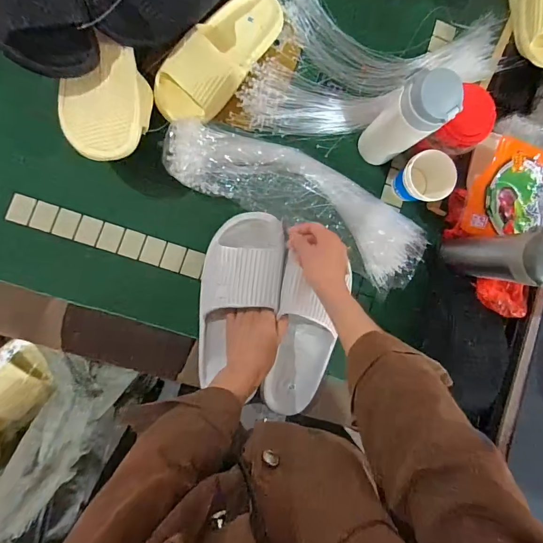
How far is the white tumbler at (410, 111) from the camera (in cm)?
50.8
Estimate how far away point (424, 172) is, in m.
0.54
